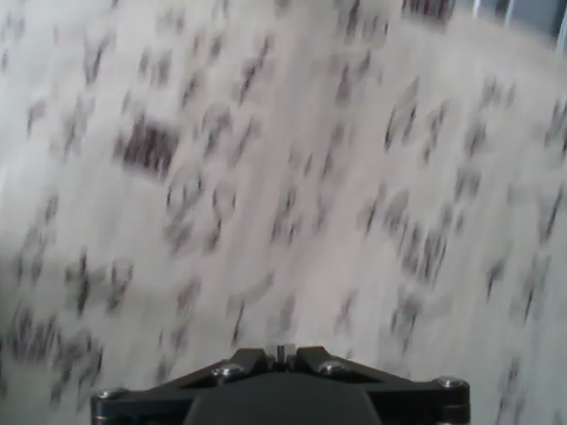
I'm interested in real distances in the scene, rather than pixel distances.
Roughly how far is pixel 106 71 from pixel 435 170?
0.728ft

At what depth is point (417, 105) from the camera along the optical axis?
0.348 metres

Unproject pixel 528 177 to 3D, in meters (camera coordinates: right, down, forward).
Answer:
(0.160, -0.023, 0.346)

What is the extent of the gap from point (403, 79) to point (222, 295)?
0.600 ft

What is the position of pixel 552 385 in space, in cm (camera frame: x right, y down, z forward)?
(17.0, 10.9, 33.7)

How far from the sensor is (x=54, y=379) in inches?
13.20

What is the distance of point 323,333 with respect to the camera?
338 millimetres

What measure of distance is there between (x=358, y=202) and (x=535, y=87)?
140mm

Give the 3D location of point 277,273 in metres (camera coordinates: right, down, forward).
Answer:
(-0.004, 0.039, 0.340)

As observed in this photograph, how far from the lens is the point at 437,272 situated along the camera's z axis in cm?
34.2

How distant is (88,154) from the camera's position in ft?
1.125

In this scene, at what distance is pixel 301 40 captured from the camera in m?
0.350

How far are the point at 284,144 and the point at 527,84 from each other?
165 mm

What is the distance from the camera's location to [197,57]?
34.8 cm

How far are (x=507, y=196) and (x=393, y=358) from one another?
12.7 centimetres

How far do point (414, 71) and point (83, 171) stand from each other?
0.734ft

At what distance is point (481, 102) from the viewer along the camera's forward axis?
1.145 ft

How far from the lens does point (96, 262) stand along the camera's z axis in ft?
1.112
